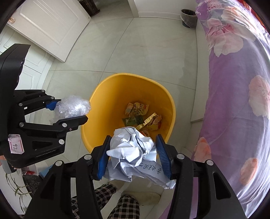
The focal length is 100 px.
The point at (148, 23) or the crumpled paper ball at (133, 149): which one is nearer the camera?
Answer: the crumpled paper ball at (133, 149)
The point at (203, 140) or the point at (146, 186): which one is nearer the camera?
Answer: the point at (203, 140)
The point at (197, 82) or the point at (57, 152): which one is nearer the camera?
Answer: the point at (57, 152)
The point at (124, 176) or the point at (179, 87): which one is nearer the camera?
Answer: the point at (124, 176)
